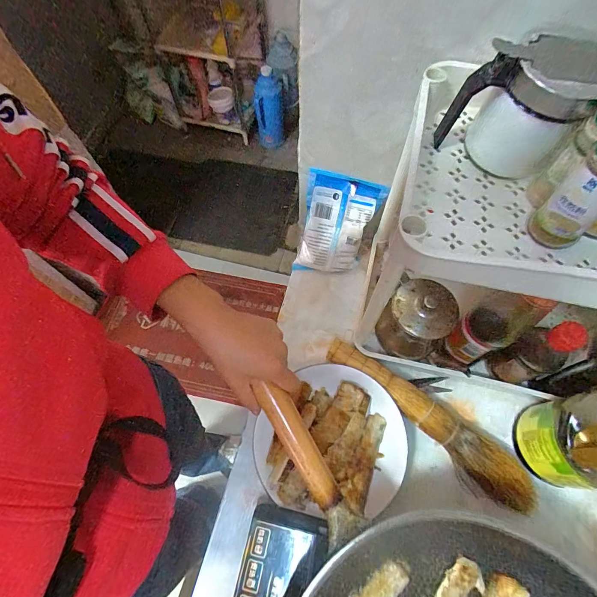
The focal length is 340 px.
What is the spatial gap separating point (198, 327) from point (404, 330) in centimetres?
25.2

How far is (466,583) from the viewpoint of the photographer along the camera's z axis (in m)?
0.342

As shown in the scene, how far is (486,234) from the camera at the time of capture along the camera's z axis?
30.0 cm

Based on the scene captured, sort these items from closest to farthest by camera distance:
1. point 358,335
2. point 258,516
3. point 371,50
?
point 371,50 → point 258,516 → point 358,335

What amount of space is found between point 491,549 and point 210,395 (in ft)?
3.306

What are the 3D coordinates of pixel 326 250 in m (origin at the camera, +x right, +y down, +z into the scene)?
(0.045, -0.077, 0.557)

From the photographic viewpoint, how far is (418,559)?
0.355 meters

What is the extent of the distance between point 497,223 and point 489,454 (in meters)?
0.289

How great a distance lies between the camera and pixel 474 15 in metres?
0.316

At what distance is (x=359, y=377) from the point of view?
47.3 centimetres

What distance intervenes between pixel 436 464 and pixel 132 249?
1.480 ft

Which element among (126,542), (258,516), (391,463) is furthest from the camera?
(391,463)

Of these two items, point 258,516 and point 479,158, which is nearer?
point 479,158

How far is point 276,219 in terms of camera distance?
0.634m

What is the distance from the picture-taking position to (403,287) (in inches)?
17.51

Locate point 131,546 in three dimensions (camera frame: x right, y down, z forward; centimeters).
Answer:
(-14.9, 22.1, 30.7)

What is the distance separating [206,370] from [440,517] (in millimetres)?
1033

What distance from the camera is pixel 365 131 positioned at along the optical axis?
43.5 centimetres

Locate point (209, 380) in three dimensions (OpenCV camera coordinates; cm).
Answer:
(-31.8, 29.1, 122.6)

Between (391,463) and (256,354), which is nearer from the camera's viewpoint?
(256,354)

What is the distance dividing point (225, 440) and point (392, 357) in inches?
31.77

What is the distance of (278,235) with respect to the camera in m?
0.661

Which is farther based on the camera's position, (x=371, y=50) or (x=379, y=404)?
(x=379, y=404)
